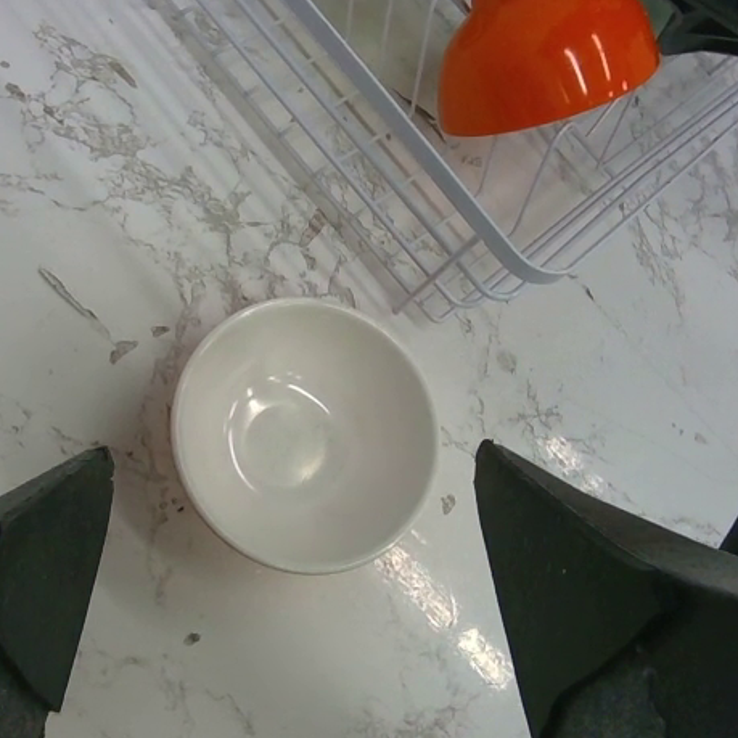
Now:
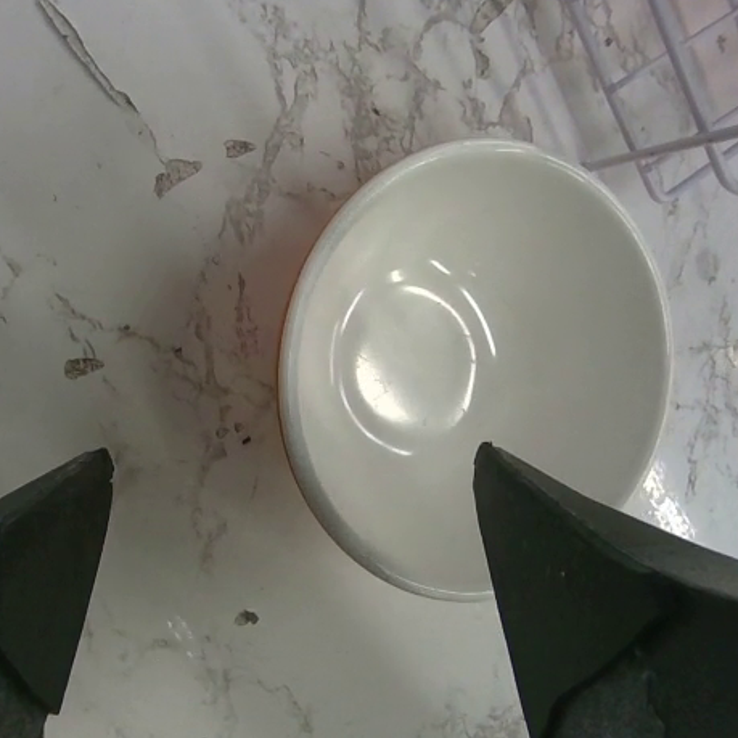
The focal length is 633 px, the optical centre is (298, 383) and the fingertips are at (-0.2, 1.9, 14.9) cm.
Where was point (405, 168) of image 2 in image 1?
[234, 318]
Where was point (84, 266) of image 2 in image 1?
[69, 408]
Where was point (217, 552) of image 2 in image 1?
[167, 590]
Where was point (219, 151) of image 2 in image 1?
[148, 334]
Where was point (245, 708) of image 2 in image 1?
[198, 713]
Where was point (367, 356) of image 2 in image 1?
[251, 440]
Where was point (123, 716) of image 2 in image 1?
[106, 720]
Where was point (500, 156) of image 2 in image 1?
[291, 305]
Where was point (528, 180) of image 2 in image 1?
[318, 317]
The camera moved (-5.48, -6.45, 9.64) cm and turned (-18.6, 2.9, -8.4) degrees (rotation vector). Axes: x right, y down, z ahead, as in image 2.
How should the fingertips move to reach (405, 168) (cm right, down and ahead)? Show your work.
In image 1: (234, 318)
Lens distortion: small
Corrected for the turn = (234, 318) rotated by (18.6, -2.9, 8.4) degrees = (221, 82)
Shift in x = 221 - 405 = -184 px
Pixels from centre = 221 - 298 = -77 px
Depth = (focal length * move right - pixels from centre * move ahead) / shift = (633 * (-5.48) - (-77) * 9.64) / (-184) = (-3468.84 - (-742.28)) / (-184) = -2726.56 / (-184) = 14.8 cm
Right of the camera = (x - centre x) * depth / focal length = (405 - 298) * 14.8 / 633 = 2.5 cm
Down from the camera = (y - centre y) * depth / focal length = (168 - 383) * 14.8 / 633 = -5.0 cm
Offset = (right, down, depth) - fingertips = (2.5, -5.0, 14.8) - (-0.2, 1.9, 14.9) = (2.7, -6.9, -0.1) cm
Between the fingers? no
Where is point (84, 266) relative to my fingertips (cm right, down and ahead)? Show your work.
In image 1: (69, 408)
Lens distortion: small
Corrected for the turn = (69, 408) rotated by (18.6, -2.9, 8.4) degrees = (34, 157)
Shift in y = 157 - 266 = -109 px
Pixels from centre = 157 - 383 = -226 px
Depth = (focal length * move down - pixels from centre * move ahead) / shift = (633 * (-6.45) - (-226) * 9.64) / (-109) = (-4082.85 - (-2178.64)) / (-109) = -1904.21 / (-109) = 17.5 cm
Right of the camera = (x - centre x) * depth / focal length = (84 - 298) * 17.5 / 633 = -5.9 cm
Down from the camera = (y - centre y) * depth / focal length = (266 - 383) * 17.5 / 633 = -3.2 cm
Offset = (right, down, depth) - fingertips = (-5.9, -3.2, 17.5) - (-0.2, 1.9, 14.9) = (-5.7, -5.1, 2.6) cm
Between the fingers? no
